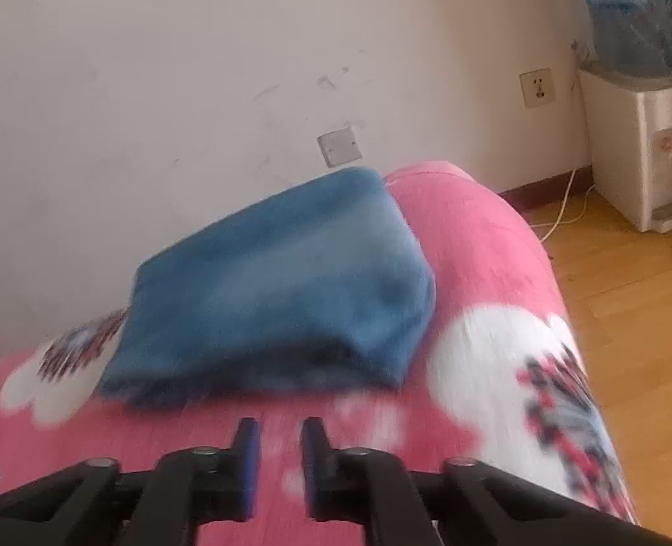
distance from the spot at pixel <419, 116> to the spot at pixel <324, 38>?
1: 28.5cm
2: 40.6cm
1
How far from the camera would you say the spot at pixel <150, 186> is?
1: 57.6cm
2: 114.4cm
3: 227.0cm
2
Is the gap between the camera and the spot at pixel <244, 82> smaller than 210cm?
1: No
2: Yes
2
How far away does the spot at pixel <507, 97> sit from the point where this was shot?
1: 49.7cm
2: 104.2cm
2
